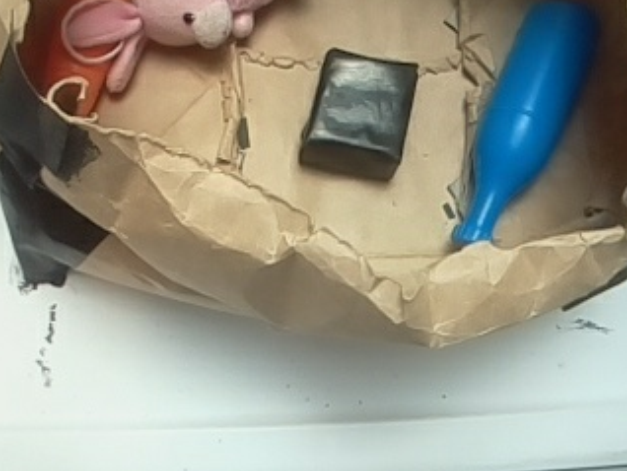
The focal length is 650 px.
Calculate the distance from pixel <235, 131> to pixel <342, 371>. I need it in m. Just the number.

0.115

i need the depth for the black box
I need it in m. Just the number.

0.281

Find the distance between pixel <178, 215> and the camera. I need it in m. Just the number.

0.181

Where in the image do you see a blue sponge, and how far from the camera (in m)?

Not found.

